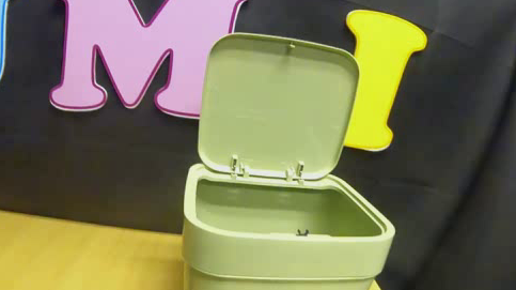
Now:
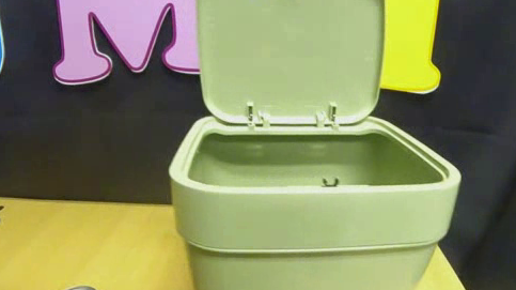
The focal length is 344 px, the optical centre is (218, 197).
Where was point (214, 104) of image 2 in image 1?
[205, 153]
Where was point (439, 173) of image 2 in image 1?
[379, 228]
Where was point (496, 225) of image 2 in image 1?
[429, 264]
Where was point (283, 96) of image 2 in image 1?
[263, 153]
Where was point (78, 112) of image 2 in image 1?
[64, 136]
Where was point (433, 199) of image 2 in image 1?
[374, 247]
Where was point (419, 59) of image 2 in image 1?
[377, 121]
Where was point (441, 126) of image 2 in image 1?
[388, 178]
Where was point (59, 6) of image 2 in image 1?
[66, 33]
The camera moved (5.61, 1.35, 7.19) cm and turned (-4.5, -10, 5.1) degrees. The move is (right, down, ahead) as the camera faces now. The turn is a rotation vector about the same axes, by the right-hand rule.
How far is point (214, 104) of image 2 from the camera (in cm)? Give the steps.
In image 1: (205, 153)
Lens distortion: too large to triangulate
Depth: about 36.2 cm
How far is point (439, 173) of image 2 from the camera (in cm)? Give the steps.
In image 1: (379, 228)
Lens distortion: too large to triangulate
Depth: about 21.2 cm
